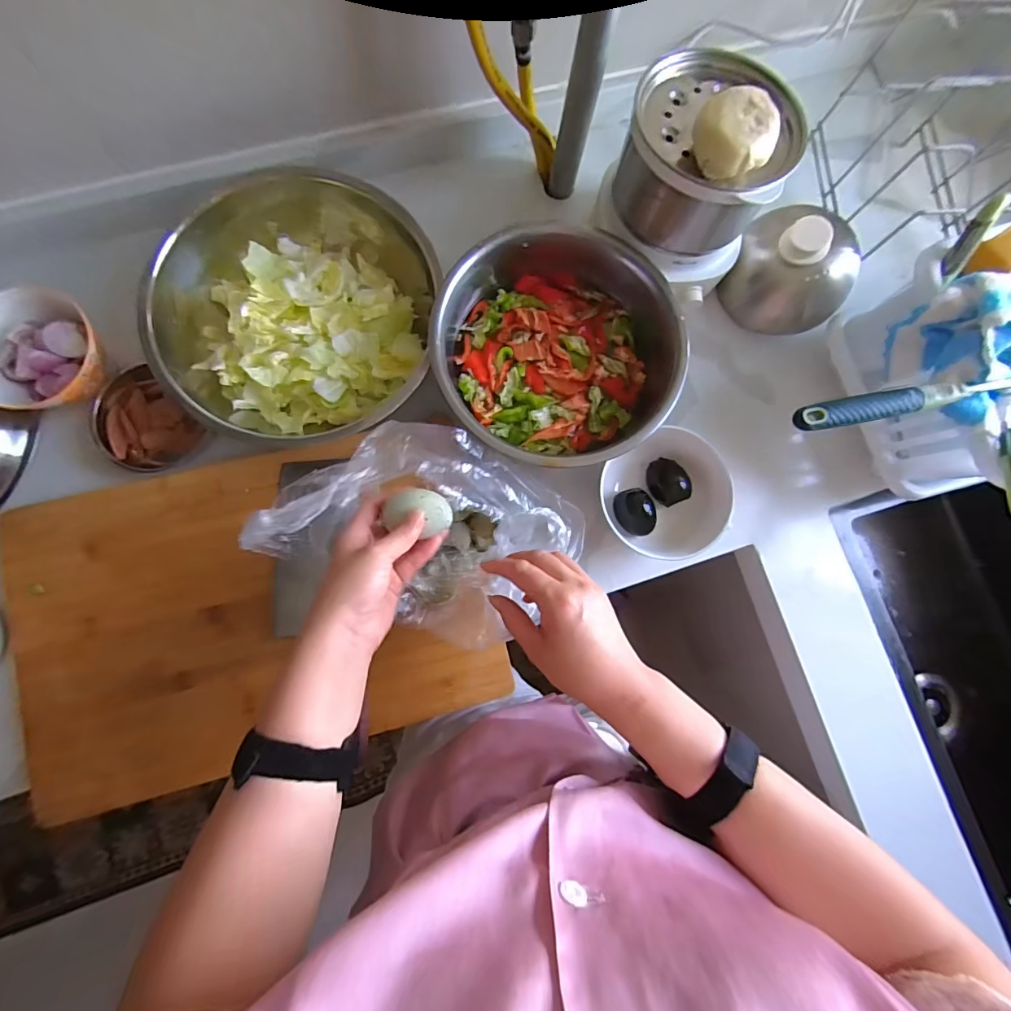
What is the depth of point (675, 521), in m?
0.472
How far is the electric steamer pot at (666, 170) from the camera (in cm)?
46.9
